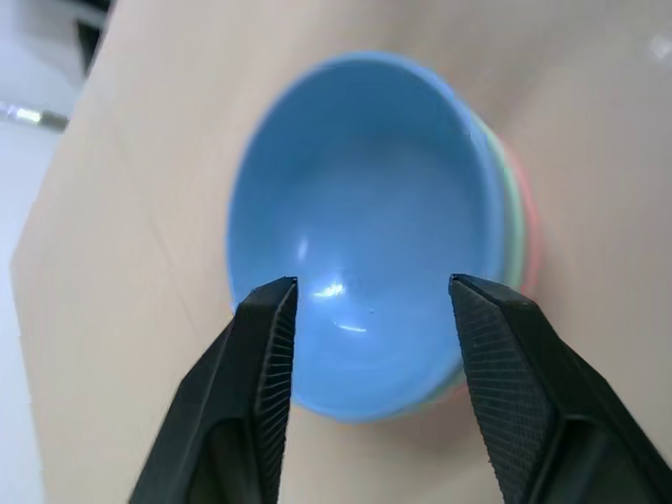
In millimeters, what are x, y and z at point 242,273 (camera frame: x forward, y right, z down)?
(212, -48, 10)

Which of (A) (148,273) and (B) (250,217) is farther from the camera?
(A) (148,273)

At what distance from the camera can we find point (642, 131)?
161 mm

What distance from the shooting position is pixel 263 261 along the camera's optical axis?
0.718ft

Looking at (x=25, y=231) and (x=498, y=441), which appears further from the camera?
(x=25, y=231)

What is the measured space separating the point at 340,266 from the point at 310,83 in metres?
0.094

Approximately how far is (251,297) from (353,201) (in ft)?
0.453

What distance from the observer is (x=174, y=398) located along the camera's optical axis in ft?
0.212

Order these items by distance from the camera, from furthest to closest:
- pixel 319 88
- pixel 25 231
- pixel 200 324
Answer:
pixel 25 231, pixel 200 324, pixel 319 88

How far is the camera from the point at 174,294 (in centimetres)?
37.8

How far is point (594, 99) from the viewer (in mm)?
172

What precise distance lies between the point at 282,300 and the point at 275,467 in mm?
30

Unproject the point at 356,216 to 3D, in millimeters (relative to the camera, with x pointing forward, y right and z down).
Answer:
(217, 11, -19)

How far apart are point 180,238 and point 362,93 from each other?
262 millimetres

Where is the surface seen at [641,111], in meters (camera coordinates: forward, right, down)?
(0.162, 0.121, -0.056)

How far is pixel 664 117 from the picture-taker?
15.7 cm

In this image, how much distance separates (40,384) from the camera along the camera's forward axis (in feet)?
2.021

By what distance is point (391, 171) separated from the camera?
20.2 cm

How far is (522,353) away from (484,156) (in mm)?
83

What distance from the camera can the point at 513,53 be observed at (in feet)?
0.636

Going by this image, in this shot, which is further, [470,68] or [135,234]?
[135,234]

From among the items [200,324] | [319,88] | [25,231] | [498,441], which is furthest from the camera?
[25,231]

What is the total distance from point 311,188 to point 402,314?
0.078 metres
